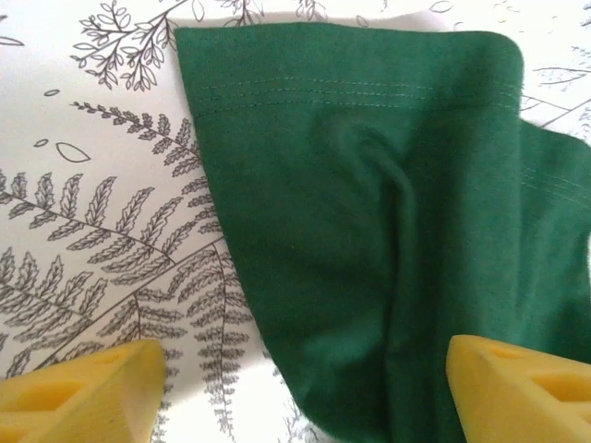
Q: Assess if pixel [365, 313] is at a larger distance from the camera than pixel [18, 382].
A: Yes.
Q: Assess if pixel [415, 110] is at a larger distance from the camera than the fern-print cloth near [102, 212].
A: Yes.
Q: Give me the range from the camera to pixel [108, 298]. (Unit: cm) Number only.
A: 9.3
